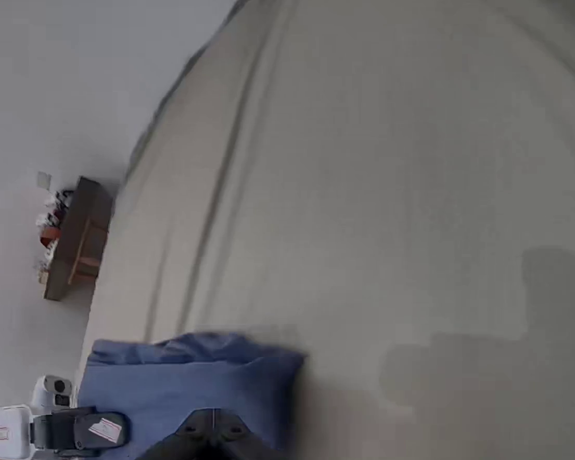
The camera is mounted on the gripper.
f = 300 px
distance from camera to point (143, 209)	0.829 m
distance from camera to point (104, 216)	1.724 m
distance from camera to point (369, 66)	0.323 m
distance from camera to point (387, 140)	0.272 m
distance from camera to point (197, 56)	1.129 m
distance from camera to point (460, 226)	0.198 m
